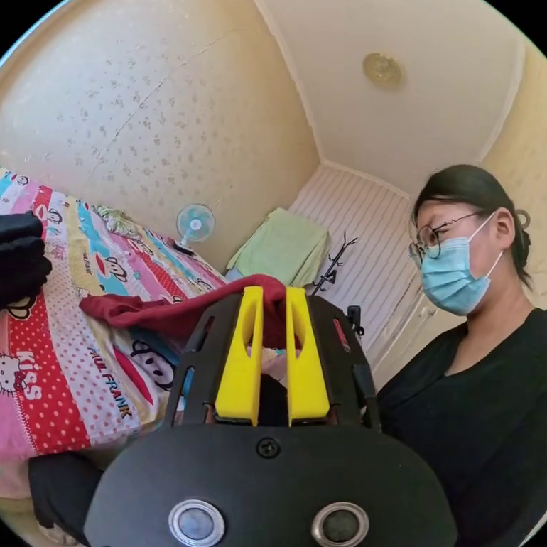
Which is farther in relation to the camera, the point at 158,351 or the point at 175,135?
the point at 175,135

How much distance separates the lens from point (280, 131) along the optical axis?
7.291ft

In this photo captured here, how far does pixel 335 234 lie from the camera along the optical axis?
2848 mm

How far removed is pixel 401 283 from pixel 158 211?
3.026 meters

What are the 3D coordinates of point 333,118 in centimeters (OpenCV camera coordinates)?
(79.0, -212.2, 219.9)

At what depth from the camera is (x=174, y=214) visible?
1820mm

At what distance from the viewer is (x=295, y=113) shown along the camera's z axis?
2201mm

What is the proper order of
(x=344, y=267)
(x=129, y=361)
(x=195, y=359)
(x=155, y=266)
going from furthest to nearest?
(x=344, y=267) > (x=155, y=266) > (x=129, y=361) > (x=195, y=359)

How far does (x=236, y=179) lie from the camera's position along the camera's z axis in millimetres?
2176

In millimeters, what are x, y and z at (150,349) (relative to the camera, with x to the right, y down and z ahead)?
(-324, 193, 444)

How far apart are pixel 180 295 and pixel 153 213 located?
118.8 centimetres

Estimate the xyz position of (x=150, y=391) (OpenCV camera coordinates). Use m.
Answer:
(-0.262, 0.239, 0.326)

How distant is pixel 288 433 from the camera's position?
4.5 centimetres

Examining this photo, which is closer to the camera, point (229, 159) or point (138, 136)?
point (138, 136)

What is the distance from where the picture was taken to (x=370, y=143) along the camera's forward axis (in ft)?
7.357

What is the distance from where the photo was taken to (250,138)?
1977 millimetres

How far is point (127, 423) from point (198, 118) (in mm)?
2104

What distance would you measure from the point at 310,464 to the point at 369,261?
2.939 metres

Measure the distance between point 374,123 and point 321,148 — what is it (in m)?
1.178

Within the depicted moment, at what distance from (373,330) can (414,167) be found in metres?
2.306

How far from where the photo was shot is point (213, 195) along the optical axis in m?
2.062

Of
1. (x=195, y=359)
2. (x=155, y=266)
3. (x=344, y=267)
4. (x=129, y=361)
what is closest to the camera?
(x=195, y=359)

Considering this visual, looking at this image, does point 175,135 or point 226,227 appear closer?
point 175,135
